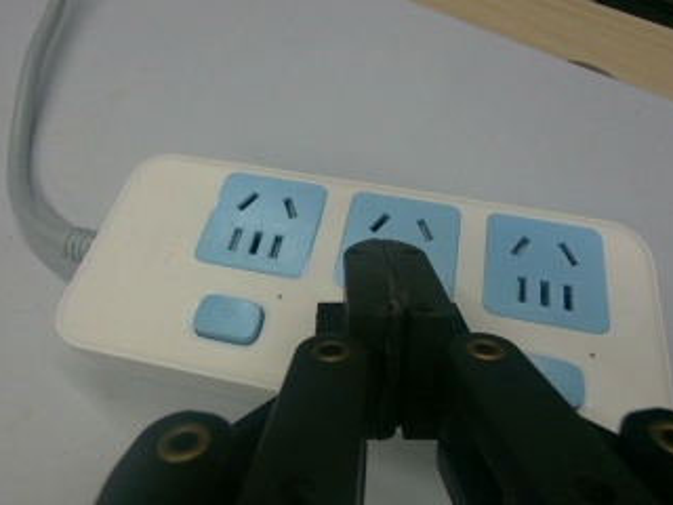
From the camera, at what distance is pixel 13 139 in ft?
0.642

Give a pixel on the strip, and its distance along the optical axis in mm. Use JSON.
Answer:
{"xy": [156, 261], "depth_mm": 135}

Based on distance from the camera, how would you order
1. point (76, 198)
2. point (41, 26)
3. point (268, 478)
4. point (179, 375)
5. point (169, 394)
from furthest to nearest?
point (41, 26)
point (76, 198)
point (169, 394)
point (179, 375)
point (268, 478)

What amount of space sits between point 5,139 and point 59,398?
0.128 meters

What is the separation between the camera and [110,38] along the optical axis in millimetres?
236

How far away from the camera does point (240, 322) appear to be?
0.123 m

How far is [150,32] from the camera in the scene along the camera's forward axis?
0.781 ft

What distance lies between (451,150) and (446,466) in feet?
0.484

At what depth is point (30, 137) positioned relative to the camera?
20.1 centimetres

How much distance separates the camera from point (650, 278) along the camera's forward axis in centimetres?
12.8

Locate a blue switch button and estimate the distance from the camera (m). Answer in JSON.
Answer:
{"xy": [230, 318], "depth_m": 0.123}

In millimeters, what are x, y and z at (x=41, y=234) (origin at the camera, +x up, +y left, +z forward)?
(7, 113, 175)

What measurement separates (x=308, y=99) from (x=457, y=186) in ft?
0.264

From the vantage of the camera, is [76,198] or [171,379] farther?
[76,198]

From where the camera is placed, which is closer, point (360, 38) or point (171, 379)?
point (171, 379)

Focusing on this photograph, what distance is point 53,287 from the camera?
16.4 cm

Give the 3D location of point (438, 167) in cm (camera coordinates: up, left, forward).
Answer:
(3.5, -4.2, 19.0)

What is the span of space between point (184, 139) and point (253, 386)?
0.414 feet

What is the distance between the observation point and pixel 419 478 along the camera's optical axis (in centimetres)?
13.0
